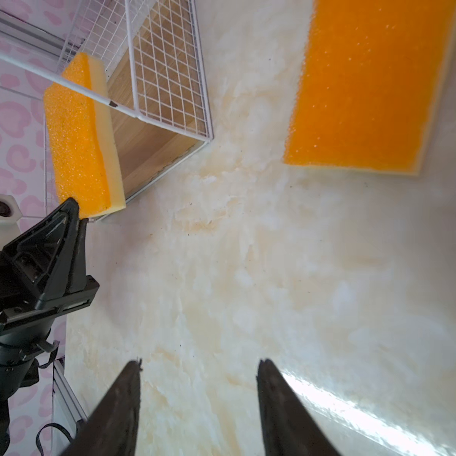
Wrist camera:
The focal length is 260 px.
pointing at the sponge located at (380, 46): required horizontal and vertical move
Roughly is fine. Answer: Adjust 10 cm right and 11 cm up.
How far forward, along the gripper's axis, is the sponge located at (380, 46) from the tips of the jaws? Roughly is fine. Answer: I'd say 9 cm.
